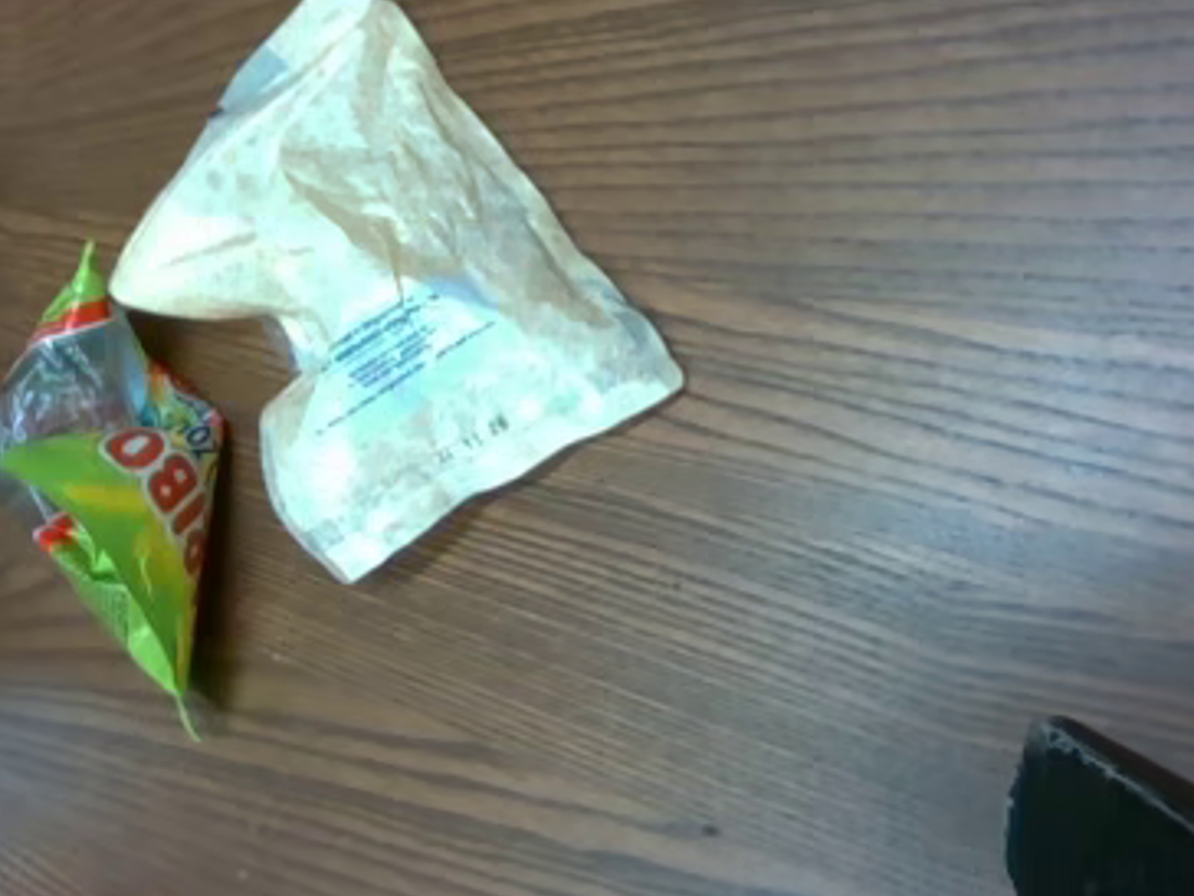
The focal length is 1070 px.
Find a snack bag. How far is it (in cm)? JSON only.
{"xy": [100, 434], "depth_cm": 39.4}
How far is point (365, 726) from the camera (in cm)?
38.3
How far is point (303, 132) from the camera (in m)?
0.39
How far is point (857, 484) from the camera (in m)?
0.31
